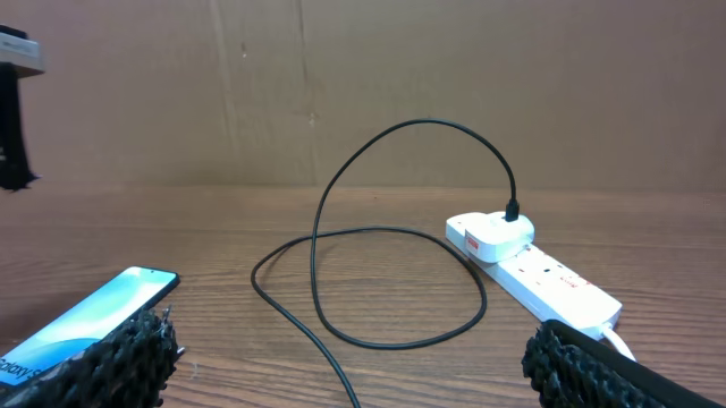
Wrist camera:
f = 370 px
> To tow the power strip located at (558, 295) toward the nearer side edge of the picture, do you pull it right?
(A) no (B) yes
B
> If the power strip tows the phone behind it, which way is the pair heading in the image, right or left?
(A) right (B) left
A
> If I slice the image with a vertical cut through the gripper, which piece, right or left, would contain the phone?
(A) left (B) right
A
